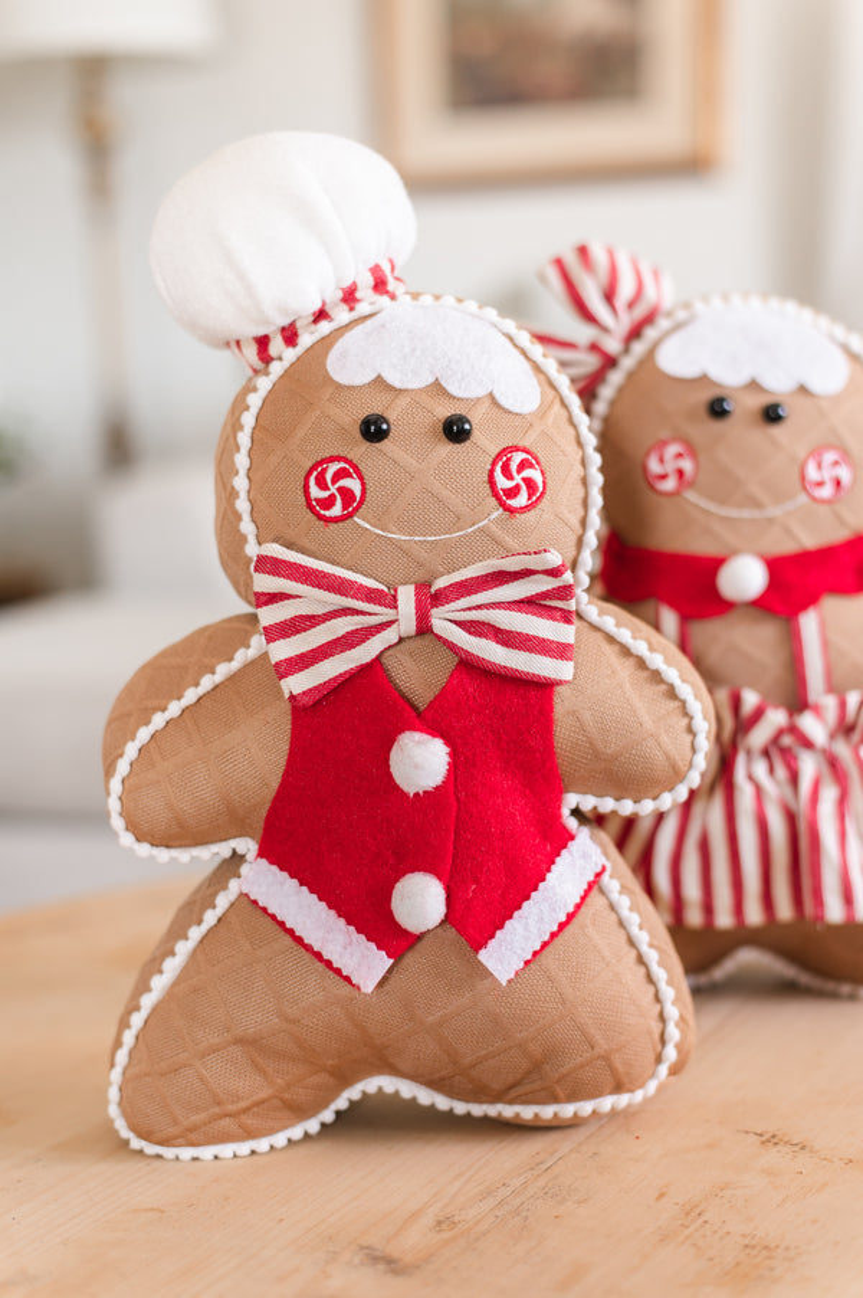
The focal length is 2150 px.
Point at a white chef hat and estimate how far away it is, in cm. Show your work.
Location: (279, 241)
Edge pixels: (158, 289), (403, 189)
Size in pixels = √((403 - 158)² + (289 - 189)²) = 265 px
Actual size ≈ 9.2 cm
Distance from the camera = focal length × actual size / size in pixels = 2150 × 9.2 / 265 = 74.6 cm
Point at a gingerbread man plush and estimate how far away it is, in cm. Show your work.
Location: (386, 702)
Edge pixels: (343, 141), (422, 1098)
Size in pixels = √((422 - 343)² + (1098 - 141)²) = 960 px
Actual size ≈ 33.1 cm
Distance from the camera = focal length × actual size / size in pixels = 2150 × 33.1 / 960 = 74.1 cm
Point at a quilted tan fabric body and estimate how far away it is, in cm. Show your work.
Location: (238, 751)
Edge pixels: (353, 325), (370, 1074)
Size in pixels = √((370 - 353)² + (1074 - 325)²) = 749 px
Actual size ≈ 25.8 cm
Distance from the camera = focal length × actual size / size in pixels = 2150 × 25.8 / 749 = 74.1 cm
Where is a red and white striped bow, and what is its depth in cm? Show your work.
Location: (381, 616)
Edge pixels: (258, 616), (574, 616)
Size in pixels = 574 - 258 = 316 px
Actual size ≈ 10.8 cm
Distance from the camera = focal length × actual size / size in pixels = 2150 × 10.8 / 316 = 73.5 cm
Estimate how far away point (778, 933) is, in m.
0.87
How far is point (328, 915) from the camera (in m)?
0.74
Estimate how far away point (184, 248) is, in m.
0.75
